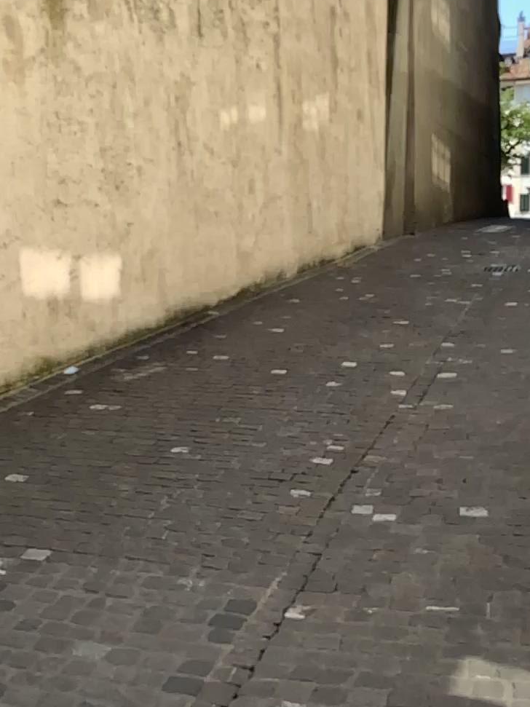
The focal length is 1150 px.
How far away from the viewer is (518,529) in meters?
4.43

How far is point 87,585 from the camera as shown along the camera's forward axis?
3.96 m

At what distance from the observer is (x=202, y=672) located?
3.34 metres

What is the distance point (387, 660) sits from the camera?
11.0ft

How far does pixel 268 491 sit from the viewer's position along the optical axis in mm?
5013

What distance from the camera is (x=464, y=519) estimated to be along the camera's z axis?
4603mm
